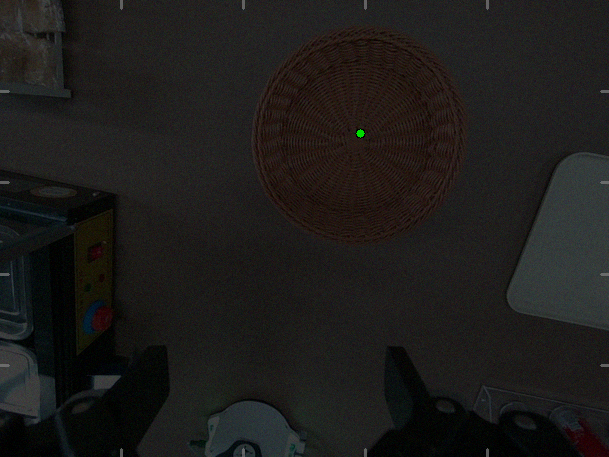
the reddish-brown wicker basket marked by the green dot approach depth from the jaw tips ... 40.5 cm
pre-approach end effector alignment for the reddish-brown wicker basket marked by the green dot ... right: 9.2 cm / up: 13.3 cm
